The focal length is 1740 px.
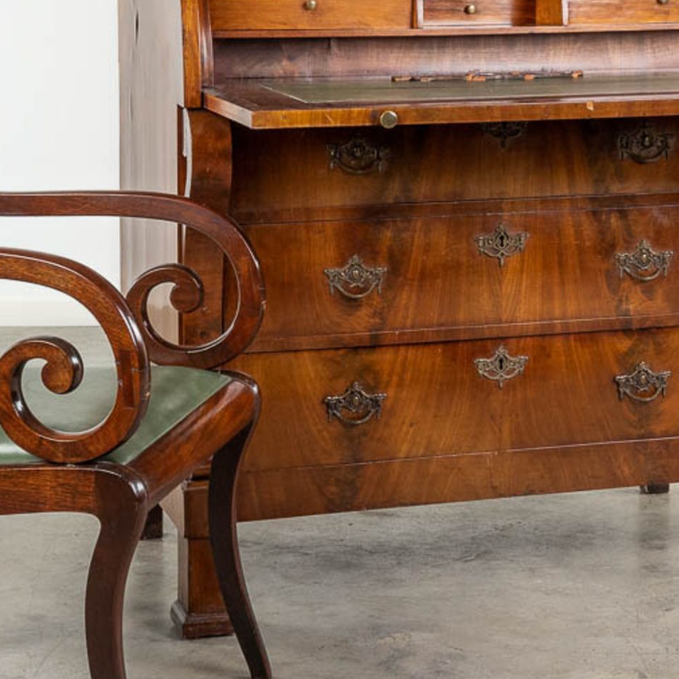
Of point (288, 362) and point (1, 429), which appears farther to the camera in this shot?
point (288, 362)

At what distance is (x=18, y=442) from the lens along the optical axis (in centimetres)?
234

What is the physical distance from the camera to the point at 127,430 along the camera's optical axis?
90.5 inches

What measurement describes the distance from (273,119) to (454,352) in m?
0.75

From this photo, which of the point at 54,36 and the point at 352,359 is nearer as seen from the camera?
the point at 352,359

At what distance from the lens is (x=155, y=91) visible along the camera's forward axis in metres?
3.20

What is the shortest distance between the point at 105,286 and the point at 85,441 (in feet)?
0.70

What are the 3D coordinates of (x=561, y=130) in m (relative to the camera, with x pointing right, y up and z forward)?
(0.41, 0.38, 3.19)

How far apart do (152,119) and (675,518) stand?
4.67 ft

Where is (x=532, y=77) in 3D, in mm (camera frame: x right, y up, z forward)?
(358, 484, 3198)

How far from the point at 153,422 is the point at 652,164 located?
48.3 inches

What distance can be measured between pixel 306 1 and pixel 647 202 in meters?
0.75

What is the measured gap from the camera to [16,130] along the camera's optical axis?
531 cm

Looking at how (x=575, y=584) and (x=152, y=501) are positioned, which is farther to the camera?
(x=575, y=584)

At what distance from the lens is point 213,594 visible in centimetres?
310

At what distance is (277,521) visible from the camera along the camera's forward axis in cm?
376

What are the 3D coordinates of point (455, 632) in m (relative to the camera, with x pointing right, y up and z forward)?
(0.20, -0.52, 3.14)

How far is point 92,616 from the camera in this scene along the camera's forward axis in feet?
7.92

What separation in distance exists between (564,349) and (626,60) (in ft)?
1.86

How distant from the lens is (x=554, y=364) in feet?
10.8

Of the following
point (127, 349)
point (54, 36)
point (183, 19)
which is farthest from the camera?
point (54, 36)

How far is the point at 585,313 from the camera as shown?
10.8 ft

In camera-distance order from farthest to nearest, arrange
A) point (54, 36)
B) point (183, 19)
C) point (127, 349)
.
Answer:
point (54, 36), point (183, 19), point (127, 349)
